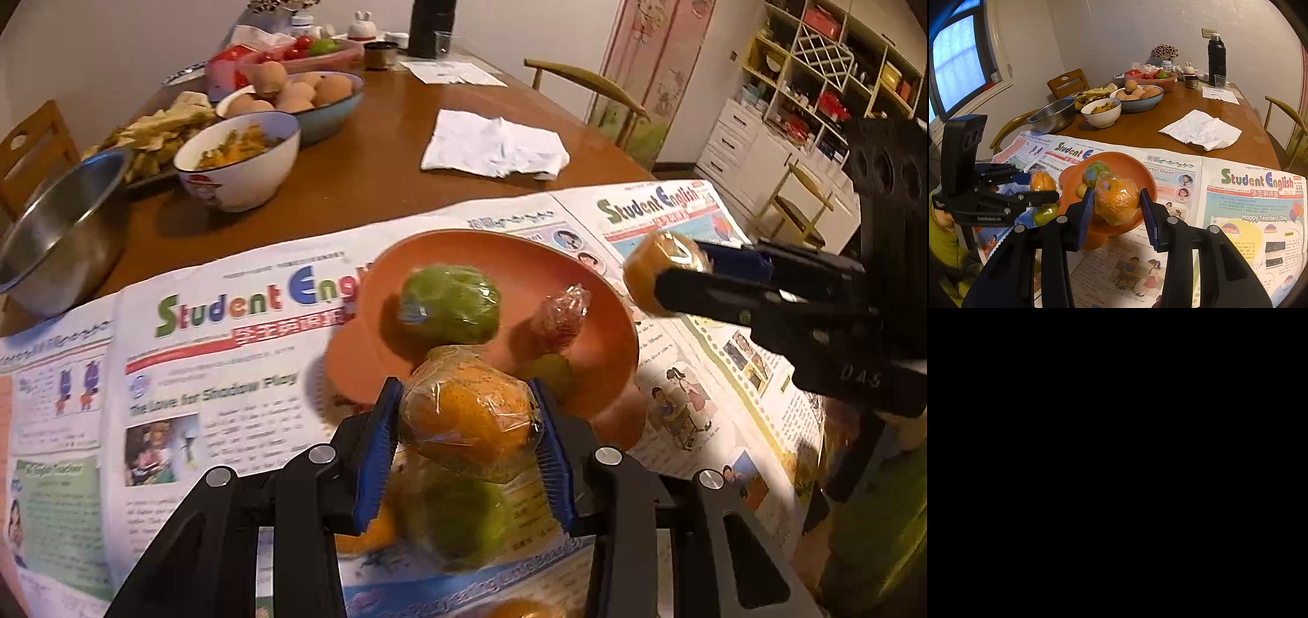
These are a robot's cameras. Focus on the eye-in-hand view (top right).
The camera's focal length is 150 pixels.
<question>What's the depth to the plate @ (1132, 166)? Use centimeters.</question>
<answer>23.7 cm.</answer>
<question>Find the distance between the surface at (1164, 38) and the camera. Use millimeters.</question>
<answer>The surface at (1164, 38) sits about 755 mm away.</answer>
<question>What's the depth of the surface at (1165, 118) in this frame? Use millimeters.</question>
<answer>Roughly 380 mm from the viewpoint.</answer>
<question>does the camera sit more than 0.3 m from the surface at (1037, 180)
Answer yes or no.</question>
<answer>no</answer>
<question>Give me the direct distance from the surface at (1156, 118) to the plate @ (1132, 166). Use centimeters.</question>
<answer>About 21.3 cm, straight-line.</answer>
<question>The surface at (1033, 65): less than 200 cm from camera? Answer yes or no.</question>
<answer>yes</answer>
